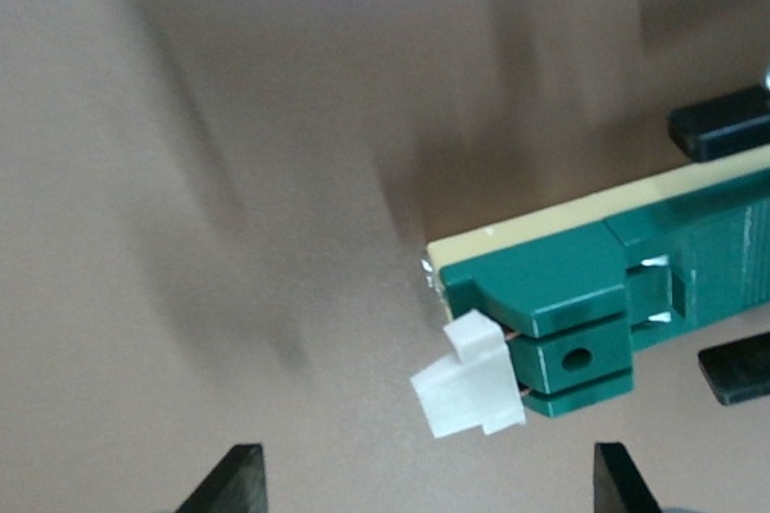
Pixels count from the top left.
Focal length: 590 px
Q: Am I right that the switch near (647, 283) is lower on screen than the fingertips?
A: No.
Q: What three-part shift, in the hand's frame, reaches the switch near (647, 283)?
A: Seen from the gripper's frame, the fingertips reach the switch near (647, 283) by moving 6.4 centimetres to the right, 4.8 centimetres up and 1.8 centimetres forward.
